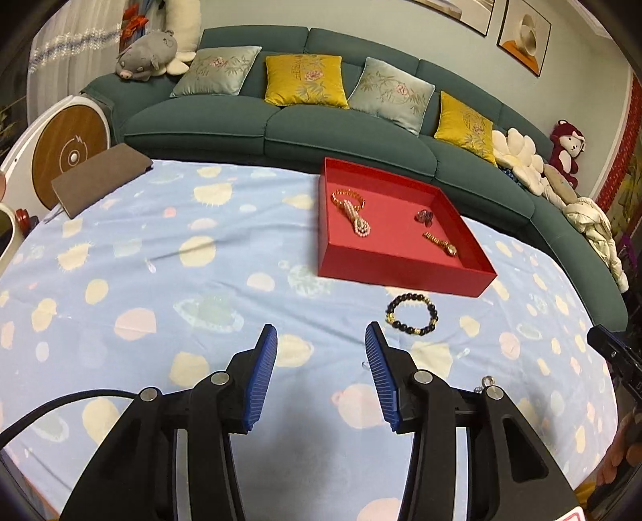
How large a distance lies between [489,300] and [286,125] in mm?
870

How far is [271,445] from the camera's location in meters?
0.148

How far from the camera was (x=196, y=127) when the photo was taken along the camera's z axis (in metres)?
0.774

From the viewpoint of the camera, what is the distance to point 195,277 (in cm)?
23.8

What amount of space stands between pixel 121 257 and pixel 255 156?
807 mm

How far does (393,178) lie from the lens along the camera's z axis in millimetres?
428

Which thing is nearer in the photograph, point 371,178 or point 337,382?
point 337,382

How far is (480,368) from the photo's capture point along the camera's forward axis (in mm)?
227

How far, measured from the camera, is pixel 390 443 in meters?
0.163

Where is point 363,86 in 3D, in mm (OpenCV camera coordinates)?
(218, -973, 1052)

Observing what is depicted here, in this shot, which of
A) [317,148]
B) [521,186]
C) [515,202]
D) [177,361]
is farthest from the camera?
[521,186]

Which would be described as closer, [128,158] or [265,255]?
[265,255]

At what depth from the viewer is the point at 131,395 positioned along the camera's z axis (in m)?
0.138

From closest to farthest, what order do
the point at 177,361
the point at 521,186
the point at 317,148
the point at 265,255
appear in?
1. the point at 177,361
2. the point at 265,255
3. the point at 317,148
4. the point at 521,186

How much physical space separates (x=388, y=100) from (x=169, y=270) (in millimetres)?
1286

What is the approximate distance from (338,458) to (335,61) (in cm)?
155.8

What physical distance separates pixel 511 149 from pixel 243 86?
1.695 meters

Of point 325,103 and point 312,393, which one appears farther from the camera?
point 325,103

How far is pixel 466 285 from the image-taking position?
0.946 ft

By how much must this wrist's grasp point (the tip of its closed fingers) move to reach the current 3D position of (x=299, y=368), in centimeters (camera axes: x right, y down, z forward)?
(-1.9, 4.9, 6.8)

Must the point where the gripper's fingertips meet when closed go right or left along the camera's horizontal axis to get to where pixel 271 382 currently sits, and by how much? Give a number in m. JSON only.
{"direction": "left", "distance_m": 0.041}

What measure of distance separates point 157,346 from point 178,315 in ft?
0.127

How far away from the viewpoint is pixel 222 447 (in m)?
0.048

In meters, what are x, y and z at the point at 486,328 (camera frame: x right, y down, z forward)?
(0.218, 0.079, 0.272)

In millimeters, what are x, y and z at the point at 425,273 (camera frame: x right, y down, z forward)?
(119, 5, 271)

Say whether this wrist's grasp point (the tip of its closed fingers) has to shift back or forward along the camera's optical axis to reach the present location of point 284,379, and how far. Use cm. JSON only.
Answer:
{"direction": "forward", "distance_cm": 5.8}

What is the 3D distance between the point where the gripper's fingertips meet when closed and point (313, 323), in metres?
0.105
